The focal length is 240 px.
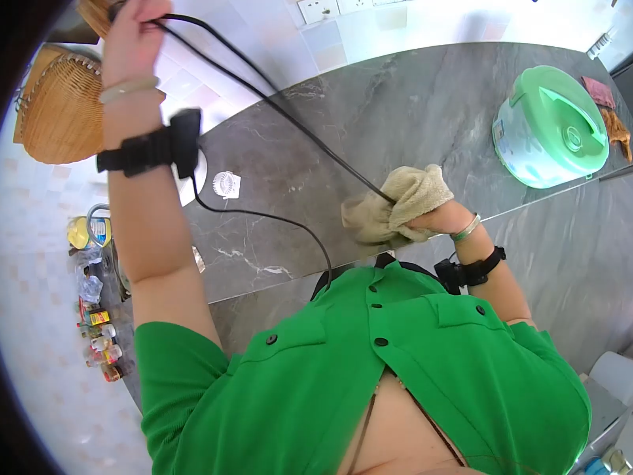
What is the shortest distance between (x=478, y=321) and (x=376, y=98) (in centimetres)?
67.0

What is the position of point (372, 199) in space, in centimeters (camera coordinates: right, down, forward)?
(8.1, -5.6, 35.0)

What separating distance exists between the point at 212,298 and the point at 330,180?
57.1cm

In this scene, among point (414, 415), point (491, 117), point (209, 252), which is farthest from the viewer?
point (209, 252)

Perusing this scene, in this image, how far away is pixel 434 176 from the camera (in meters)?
0.299

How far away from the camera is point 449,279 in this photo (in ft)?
1.131

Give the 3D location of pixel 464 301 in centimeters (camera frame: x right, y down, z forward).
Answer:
(14.6, 6.5, 20.4)

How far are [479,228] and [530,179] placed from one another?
0.372m

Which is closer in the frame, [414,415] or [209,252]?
[414,415]

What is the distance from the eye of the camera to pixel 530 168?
40.8 cm

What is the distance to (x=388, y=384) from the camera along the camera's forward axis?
6.48 inches

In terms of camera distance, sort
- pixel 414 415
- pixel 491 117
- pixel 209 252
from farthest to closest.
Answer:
pixel 209 252 > pixel 491 117 > pixel 414 415

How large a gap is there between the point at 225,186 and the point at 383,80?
1.910ft

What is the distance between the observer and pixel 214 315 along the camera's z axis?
1.758 meters

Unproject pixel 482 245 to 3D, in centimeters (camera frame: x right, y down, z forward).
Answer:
(24.8, 1.1, 30.4)

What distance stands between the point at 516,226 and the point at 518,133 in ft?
4.178

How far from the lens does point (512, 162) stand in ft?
1.500

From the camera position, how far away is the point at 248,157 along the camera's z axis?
0.745 meters

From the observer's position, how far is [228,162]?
2.520 feet

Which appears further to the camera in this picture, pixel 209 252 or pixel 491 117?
pixel 209 252

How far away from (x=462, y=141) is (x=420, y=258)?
2.833ft

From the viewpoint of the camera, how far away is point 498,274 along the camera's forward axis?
0.938ft
